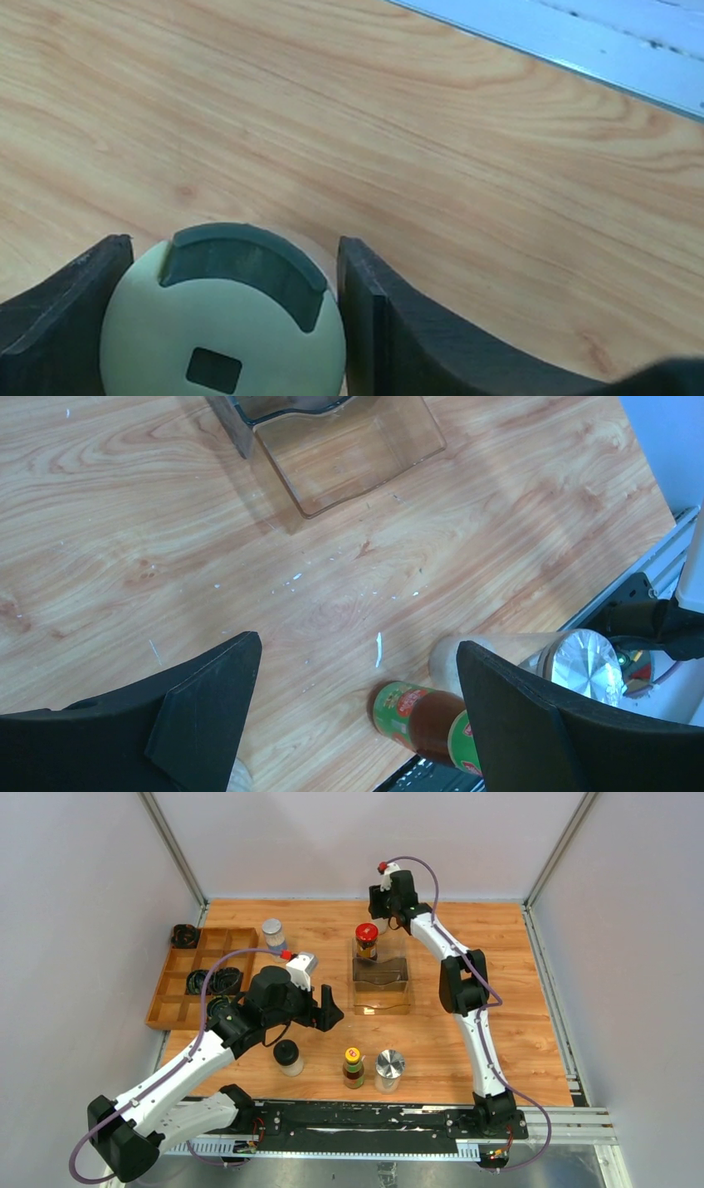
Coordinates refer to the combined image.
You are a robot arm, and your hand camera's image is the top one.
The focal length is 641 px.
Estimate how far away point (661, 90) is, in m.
0.237
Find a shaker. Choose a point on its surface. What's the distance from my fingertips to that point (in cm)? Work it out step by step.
Where the fingertips would meet: pixel (233, 254), depth ≈ 14.9 cm
Shaker: pixel (224, 370), depth ≈ 11.1 cm
Ahead = object depth − fingertip depth = 11.1 − 14.9 = -3.8 cm
Right of the fingertips ≈ 0.0 cm
Down from the fingertips ≈ 1.5 cm
Total distance = √(ahead² + right² + down²) = √((-3.8)² + 0.0² + 1.5²) = 4.1 cm
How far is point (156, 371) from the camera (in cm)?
11.2
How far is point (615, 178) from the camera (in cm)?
22.1
